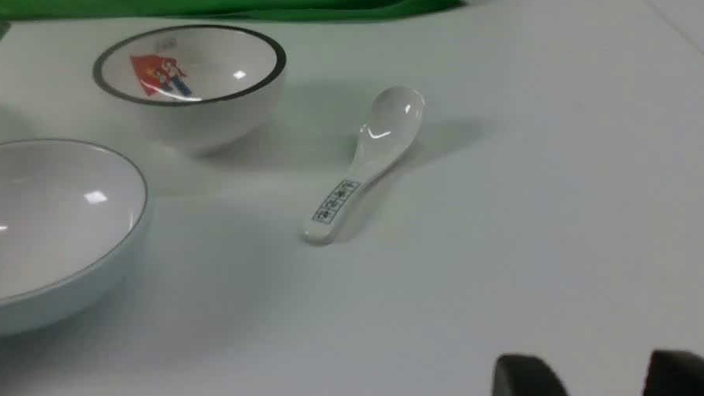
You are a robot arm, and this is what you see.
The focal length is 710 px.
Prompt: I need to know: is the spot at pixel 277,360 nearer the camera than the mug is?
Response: not visible

Prompt: More than 620 mm between the camera and the printed spoon?
Response: no

Prompt: depth of the small black-rimmed bowl
A rough figure will do.
Response: 460 mm

